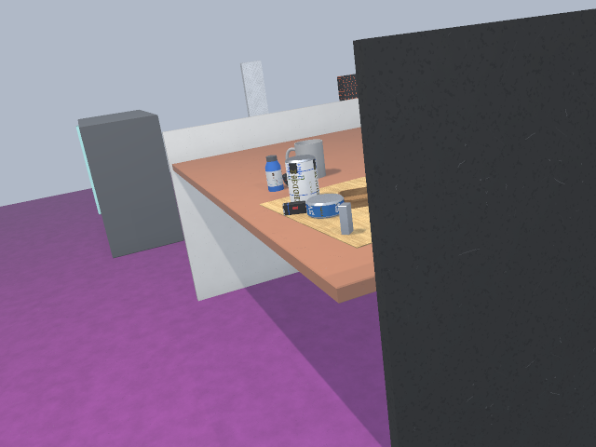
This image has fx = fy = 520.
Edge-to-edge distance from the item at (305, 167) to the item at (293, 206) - 48 mm
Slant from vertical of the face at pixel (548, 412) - 0°
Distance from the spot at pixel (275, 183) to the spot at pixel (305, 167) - 218 mm
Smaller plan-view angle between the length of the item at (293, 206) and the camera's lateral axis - 3°
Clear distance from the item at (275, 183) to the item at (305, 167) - 130 mm
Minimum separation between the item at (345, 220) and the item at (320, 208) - 98 mm
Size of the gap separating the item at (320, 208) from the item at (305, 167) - 51 mm
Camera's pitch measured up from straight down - 72°
